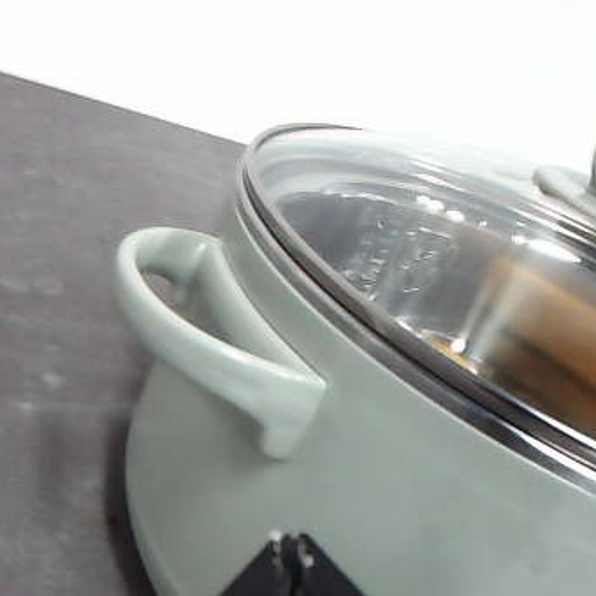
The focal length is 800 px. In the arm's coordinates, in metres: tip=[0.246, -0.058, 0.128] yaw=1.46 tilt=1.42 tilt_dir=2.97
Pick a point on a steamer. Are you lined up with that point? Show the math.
Steamer: at (454, 505)
Going straight down, the gripper lands: below the picture
Offset right in the picture ~ 0.042 m
Offset up in the picture ~ 0.045 m
Picture right, in the arm's axes = (cos(yaw), sin(yaw)) = (cos(1.46), sin(1.46)) = (0.111, 0.994)
Picture up, in the arm's axes = (-sin(yaw), cos(yaw)) = (-0.994, 0.111)
Move = offset right * picture right + offset up * picture up = 0.042 * (0.111, 0.994) + 0.045 * (-0.994, 0.111) = (-0.040, 0.047) m
Goal = tip + move = (0.246, -0.058) + (-0.040, 0.047) = (0.206, -0.011) m
Length of the move = sqrt((-0.040)**2 + 0.047**2) = 0.062 m
Lined up (within 0.02 m)? 0.062 >= 0.02, so no
